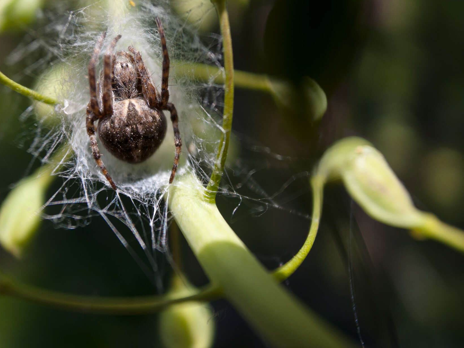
(1) What is the distance between the camera and the spot at (16,245)? Answer in cm. No need to be exact.
Solution: Roughly 4 centimetres
(2) Depth reading at the brown spider near (129,106)? Answer in cm. No need to be exact.
Solution: Roughly 4 centimetres
(3) What depth does the camera see the spot at (342,30) at? Answer in cm. No need to be exact.
Solution: Roughly 3 centimetres
(4) Estimate how far from the lens the spot at (1,280) is. Answer in cm. No need to be exact.
Solution: Roughly 3 centimetres
